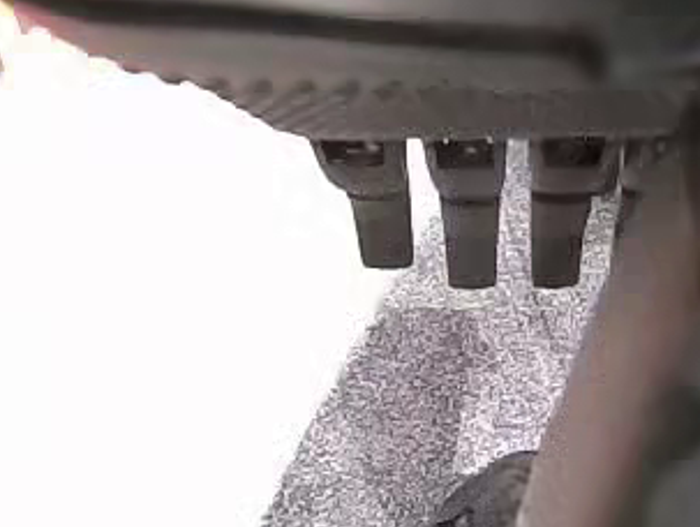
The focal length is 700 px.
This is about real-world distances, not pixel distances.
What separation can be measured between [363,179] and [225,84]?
68mm

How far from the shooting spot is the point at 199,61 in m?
0.07

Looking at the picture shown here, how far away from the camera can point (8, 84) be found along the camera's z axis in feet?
2.17

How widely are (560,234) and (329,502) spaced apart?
442mm

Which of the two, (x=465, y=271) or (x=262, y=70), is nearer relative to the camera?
(x=262, y=70)

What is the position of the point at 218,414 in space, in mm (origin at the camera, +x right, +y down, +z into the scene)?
(-97, 117, 575)

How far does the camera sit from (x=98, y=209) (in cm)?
62.6

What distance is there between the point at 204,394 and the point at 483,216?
0.47 m

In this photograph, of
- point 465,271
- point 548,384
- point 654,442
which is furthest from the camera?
point 548,384

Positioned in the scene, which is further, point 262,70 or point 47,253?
point 47,253

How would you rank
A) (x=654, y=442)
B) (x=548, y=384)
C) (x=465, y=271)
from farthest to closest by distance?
(x=548, y=384) → (x=465, y=271) → (x=654, y=442)

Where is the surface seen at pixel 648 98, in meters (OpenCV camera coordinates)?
(0.031, -0.018, 0.071)

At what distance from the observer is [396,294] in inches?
23.33

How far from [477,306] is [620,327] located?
53.1 centimetres

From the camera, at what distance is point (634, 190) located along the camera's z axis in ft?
0.40

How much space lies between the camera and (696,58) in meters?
0.05

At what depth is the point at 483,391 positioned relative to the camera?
0.56 meters

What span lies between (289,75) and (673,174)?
0.04 meters

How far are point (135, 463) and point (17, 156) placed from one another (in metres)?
0.26

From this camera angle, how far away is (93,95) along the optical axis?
654 mm

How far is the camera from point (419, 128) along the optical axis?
87 mm

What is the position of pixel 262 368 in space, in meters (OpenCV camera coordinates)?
(-0.066, 0.083, 0.582)

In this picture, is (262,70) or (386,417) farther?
(386,417)
